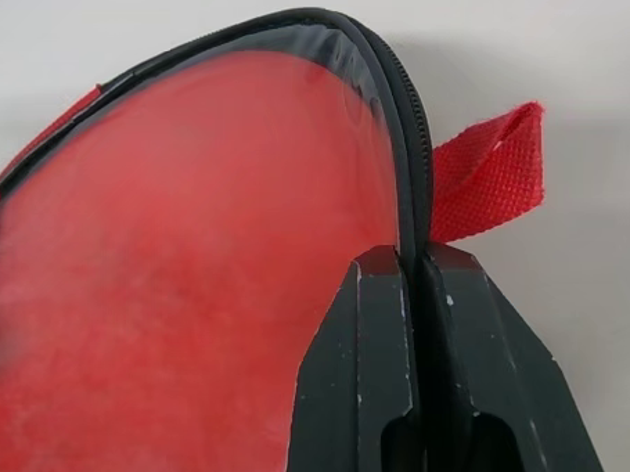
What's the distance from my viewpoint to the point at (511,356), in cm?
In this image, the depth of the point at (511,356) is roughly 6.6 centimetres.
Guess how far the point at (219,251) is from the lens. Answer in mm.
The point at (219,251) is at a depth of 139 millimetres.
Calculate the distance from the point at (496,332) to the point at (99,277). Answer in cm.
The actual distance between the point at (496,332) and the point at (99,277) is close to 12.7 centimetres.
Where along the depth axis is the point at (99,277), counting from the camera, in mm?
The point at (99,277) sits 163 millimetres from the camera.
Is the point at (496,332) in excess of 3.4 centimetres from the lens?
Yes
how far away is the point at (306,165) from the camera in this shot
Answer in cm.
The z-distance from the camera to the point at (306,165) is 13.0 centimetres.
